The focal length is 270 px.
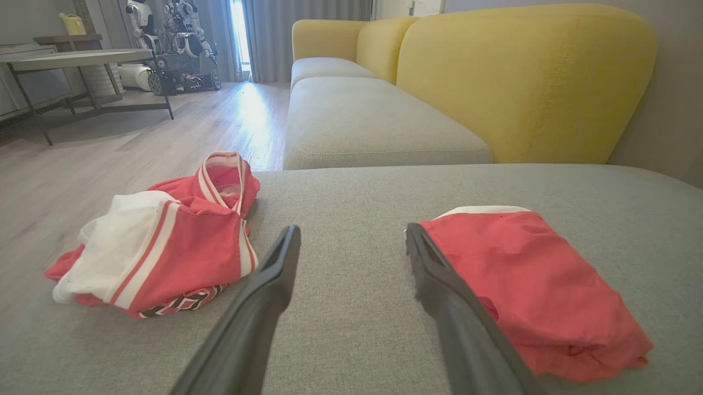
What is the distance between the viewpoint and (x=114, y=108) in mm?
1947

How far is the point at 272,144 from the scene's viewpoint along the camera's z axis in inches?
64.25

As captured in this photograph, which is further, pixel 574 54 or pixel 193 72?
pixel 193 72

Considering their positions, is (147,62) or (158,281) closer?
(158,281)

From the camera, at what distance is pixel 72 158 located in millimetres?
1335

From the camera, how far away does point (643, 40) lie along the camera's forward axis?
55.6 centimetres

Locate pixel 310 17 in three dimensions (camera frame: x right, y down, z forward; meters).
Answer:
(-0.495, -2.291, 3.143)

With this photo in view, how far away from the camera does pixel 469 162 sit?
704 mm

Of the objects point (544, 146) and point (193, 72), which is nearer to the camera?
point (544, 146)

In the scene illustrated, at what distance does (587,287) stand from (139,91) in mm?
3786

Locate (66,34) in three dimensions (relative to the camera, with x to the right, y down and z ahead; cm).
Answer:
(-217.9, -133.9, 188.6)

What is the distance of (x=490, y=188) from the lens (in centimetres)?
41.0

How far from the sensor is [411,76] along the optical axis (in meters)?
1.35

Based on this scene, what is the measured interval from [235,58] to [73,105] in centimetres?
175.1

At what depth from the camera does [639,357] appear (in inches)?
7.70

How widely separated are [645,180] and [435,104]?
758 millimetres

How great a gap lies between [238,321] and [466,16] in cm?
122.1

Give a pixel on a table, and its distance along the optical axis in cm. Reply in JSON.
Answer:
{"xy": [76, 57], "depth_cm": 140.9}
